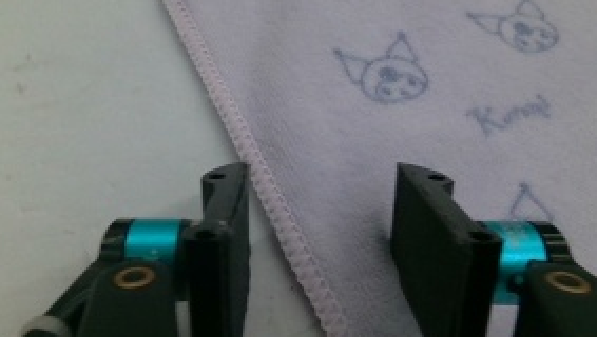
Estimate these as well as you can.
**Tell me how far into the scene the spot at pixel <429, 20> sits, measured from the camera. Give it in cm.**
around 15.9 centimeters

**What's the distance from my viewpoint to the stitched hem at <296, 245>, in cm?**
around 10.9 centimeters

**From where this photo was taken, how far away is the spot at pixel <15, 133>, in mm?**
around 120 millimeters

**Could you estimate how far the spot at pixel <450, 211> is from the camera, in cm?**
around 7.7 centimeters

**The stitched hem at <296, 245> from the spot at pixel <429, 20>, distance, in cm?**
around 9.6 centimeters

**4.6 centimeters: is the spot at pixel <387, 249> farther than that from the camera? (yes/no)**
yes

